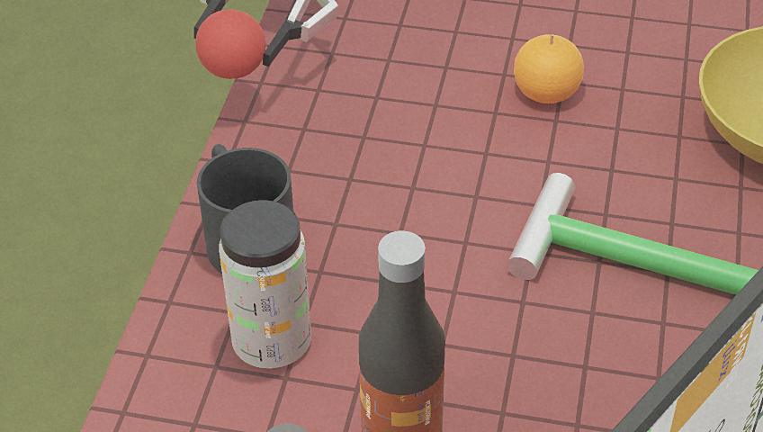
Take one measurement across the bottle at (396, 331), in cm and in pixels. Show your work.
True size ≈ 5.6 cm
Opposite edges: (360, 331), (443, 331)
Apparent size = 443 - 360 = 83 px
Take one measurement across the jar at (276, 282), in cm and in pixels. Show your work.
True size ≈ 6.4 cm
Opposite edges: (224, 289), (307, 279)
Apparent size = √((307 - 224)² + (289 - 279)²) = 84 px
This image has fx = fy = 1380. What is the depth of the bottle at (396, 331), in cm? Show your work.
Distance = focal length × true size / apparent size = 1380 × 5.6 / 83 = 93.1 cm
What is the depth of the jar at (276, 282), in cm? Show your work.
Distance = focal length × true size / apparent size = 1380 × 6.4 / 84 = 105.1 cm
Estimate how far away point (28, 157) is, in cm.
225.7
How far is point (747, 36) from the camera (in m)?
1.320
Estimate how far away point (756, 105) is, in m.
1.321
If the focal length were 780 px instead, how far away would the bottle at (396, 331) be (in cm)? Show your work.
Distance = focal length × true size / apparent size = 780 × 5.6 / 83 = 52.6 cm
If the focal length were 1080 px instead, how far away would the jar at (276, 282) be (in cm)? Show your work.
Distance = focal length × true size / apparent size = 1080 × 6.4 / 84 = 82.3 cm
